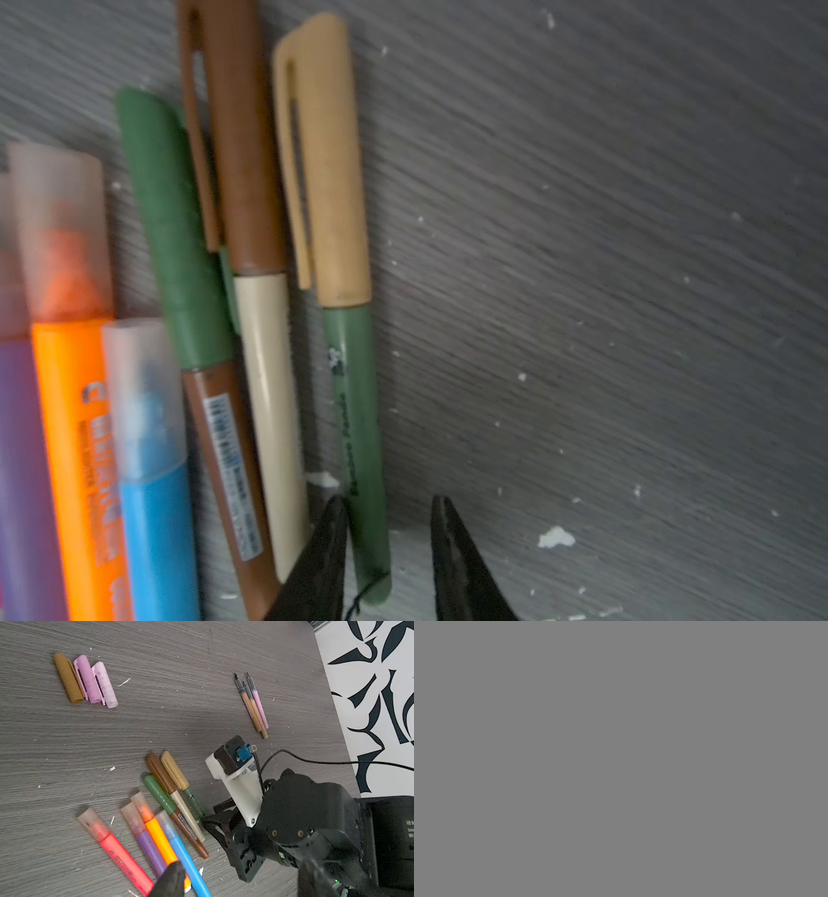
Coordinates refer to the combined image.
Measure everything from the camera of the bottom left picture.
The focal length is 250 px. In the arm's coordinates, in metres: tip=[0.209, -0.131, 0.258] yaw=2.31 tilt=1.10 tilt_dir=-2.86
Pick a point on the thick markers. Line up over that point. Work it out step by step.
Thick markers: at (151, 845)
Spot straight below the gripper: (80, 873)
Gap right in the picture ≈ 0.067 m
Gap up in the picture ≈ 0.026 m
Picture right, in the arm's axes = (cos(yaw), sin(yaw)) = (cos(2.31), sin(2.31)) = (-0.674, 0.739)
Picture up, in the arm's axes = (-sin(yaw), cos(yaw)) = (-0.739, -0.674)
Move = gap right · picture right + gap up · picture up = 0.067 · (-0.674, 0.739) + 0.026 · (-0.739, -0.674) = (-0.064, 0.032) m
New position = tip + move = (0.209, -0.131) + (-0.064, 0.032) = (0.145, -0.099) m
Length of the move = √((-0.064)² + 0.032²) = 0.072 m
Lined up already (within 0.02 m)? 0.072 ≥ 0.02, so no
